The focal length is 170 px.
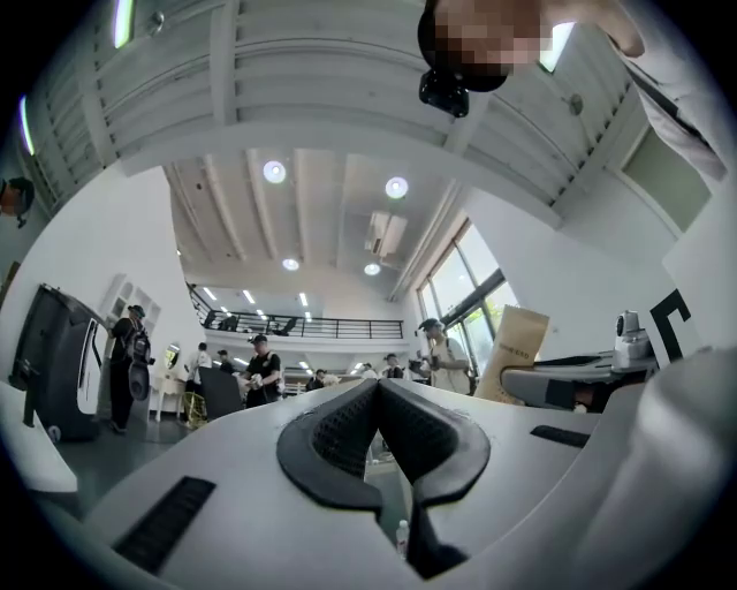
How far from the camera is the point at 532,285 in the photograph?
2031 mm

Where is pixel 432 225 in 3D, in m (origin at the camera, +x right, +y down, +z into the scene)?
(1.553, -1.786, 4.234)

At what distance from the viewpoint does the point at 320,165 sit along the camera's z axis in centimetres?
382.1

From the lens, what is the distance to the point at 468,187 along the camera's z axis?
3.327 meters

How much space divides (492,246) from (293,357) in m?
6.542

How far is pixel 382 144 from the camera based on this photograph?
3.326ft

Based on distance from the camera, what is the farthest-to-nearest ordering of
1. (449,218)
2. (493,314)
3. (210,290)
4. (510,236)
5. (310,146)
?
(210,290), (449,218), (493,314), (510,236), (310,146)

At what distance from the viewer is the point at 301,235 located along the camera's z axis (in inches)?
215.20

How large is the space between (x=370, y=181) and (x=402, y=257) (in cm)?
293.0

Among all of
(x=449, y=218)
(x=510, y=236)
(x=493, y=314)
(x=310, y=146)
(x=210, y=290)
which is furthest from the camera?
(x=210, y=290)

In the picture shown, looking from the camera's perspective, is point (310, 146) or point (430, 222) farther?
point (430, 222)

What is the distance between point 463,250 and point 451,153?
344.2cm

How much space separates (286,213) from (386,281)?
15.018ft

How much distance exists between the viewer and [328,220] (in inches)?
205.98

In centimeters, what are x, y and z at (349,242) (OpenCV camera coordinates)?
(-80.5, -176.7, 583.4)

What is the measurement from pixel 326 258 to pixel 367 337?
336.1 cm

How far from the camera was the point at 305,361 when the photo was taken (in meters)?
5.914

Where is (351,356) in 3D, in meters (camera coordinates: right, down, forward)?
(-0.747, 2.246, 5.946)

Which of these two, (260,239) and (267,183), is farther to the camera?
(260,239)

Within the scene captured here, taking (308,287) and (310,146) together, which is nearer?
(310,146)

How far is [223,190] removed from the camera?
382.8 cm

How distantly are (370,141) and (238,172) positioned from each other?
506.1 centimetres

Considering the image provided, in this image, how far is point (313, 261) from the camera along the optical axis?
258.42 inches
